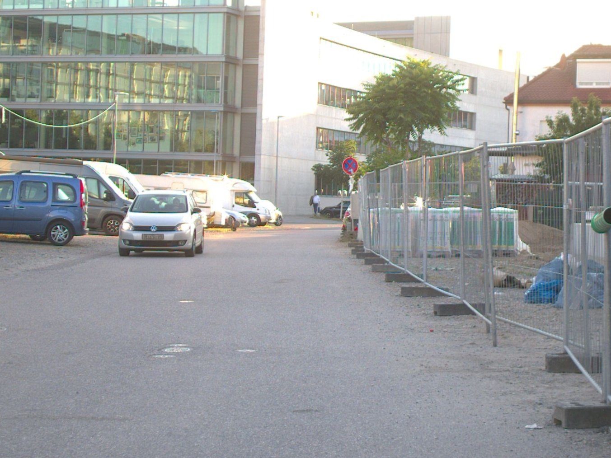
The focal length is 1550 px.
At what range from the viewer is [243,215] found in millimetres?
72963

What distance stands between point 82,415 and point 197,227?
25.8m

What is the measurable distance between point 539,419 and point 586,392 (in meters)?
1.48

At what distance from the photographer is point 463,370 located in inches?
523

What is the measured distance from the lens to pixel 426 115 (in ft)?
176

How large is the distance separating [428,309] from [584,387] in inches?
303

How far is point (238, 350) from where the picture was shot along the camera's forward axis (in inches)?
575

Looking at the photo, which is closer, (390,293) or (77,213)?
(390,293)

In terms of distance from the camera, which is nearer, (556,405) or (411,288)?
(556,405)

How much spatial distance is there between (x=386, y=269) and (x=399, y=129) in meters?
26.4

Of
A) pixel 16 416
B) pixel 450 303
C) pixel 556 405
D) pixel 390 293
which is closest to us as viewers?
pixel 16 416

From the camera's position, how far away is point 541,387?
12.2 m

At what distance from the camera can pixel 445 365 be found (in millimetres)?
13621

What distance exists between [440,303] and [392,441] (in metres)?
11.5

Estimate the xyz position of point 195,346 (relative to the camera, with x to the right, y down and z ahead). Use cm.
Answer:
(-106, 113, 1495)

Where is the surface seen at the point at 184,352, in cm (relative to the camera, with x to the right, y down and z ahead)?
(-114, 115, 1455)

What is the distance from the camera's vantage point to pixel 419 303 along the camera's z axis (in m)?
20.9

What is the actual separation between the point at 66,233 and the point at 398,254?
11.6 metres

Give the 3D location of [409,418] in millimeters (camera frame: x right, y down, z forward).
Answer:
(696, 1263, 10392)

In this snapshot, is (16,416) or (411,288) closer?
(16,416)

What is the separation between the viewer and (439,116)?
53.5 meters

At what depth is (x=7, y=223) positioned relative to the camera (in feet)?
129

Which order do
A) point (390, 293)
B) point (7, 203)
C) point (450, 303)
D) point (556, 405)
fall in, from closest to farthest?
point (556, 405) → point (450, 303) → point (390, 293) → point (7, 203)
